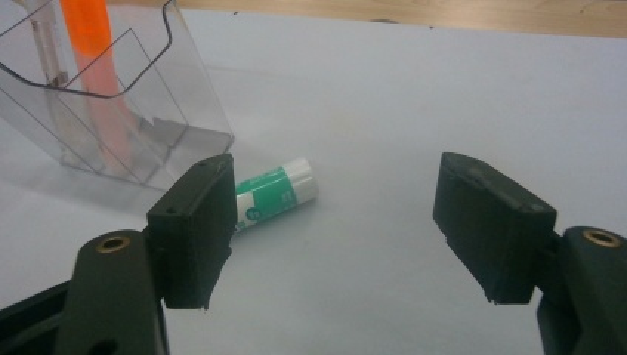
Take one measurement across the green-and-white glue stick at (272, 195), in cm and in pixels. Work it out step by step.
Real size ≈ 2.4 cm
Opposite edges: (263, 174), (280, 213)
Size in pixels = √((280 - 263)² + (213 - 174)²) = 43 px
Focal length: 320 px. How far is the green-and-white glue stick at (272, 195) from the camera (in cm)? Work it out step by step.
Distance = focal length × real size / size in pixels = 320 × 2.4 / 43 = 17.9 cm
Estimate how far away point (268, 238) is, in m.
0.19
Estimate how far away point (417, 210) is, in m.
0.19
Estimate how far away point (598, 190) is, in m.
0.18
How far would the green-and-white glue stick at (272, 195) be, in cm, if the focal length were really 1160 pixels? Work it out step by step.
Distance = focal length × real size / size in pixels = 1160 × 2.4 / 43 = 64.7 cm
